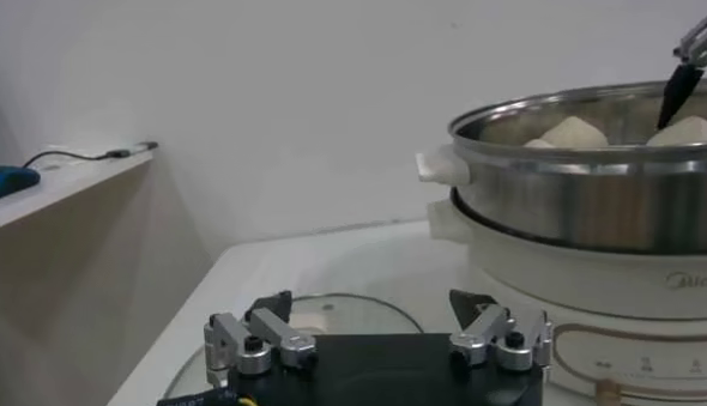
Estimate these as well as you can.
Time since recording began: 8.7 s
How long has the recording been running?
It has been running for 8.7 seconds.

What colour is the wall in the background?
The wall is a pale greyish white.

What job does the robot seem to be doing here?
It seems to be handling food in a cooking pot.

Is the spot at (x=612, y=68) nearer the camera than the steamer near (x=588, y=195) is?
No.

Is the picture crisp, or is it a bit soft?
A bit soft and grainy

